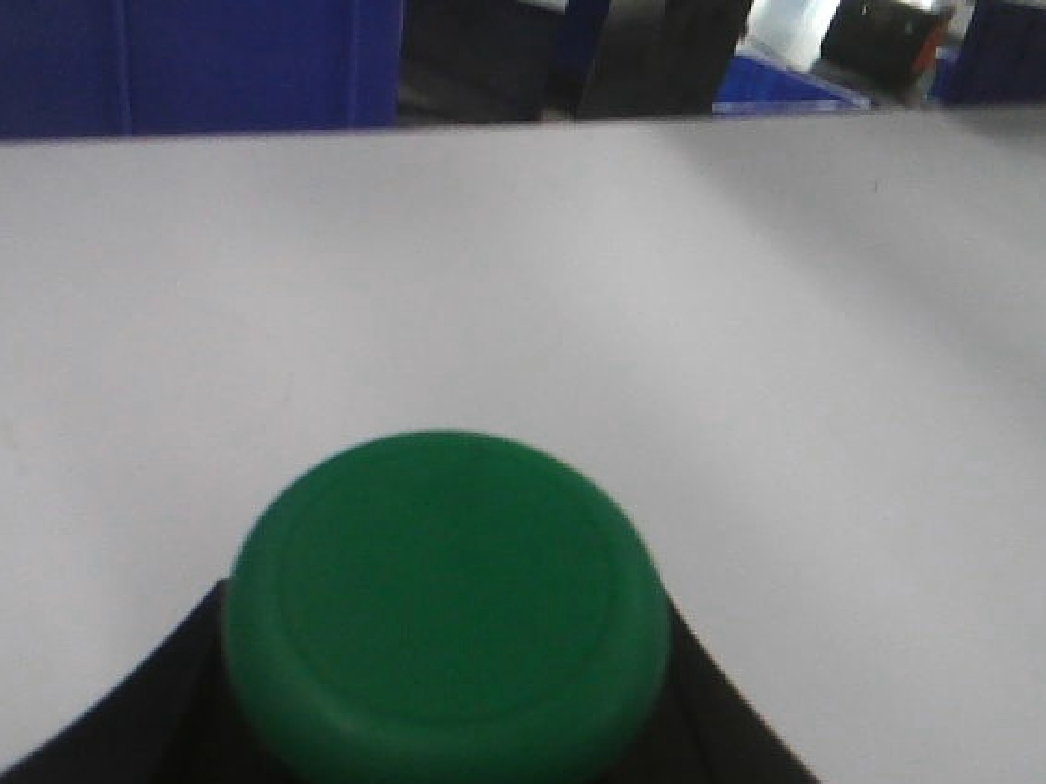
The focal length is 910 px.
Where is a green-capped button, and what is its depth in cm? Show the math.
Position in the image: (448, 623)
Edge pixels: (225, 628), (667, 628)
Apparent span = 667 − 225 = 442 px
Actual span ≈ 3.6 cm
Depth = focal length × actual span ÷ apparent span = 910 × 3.6 ÷ 442 = 7.4 cm
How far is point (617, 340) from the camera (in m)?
0.28
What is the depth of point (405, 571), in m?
0.08
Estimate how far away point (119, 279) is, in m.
0.26
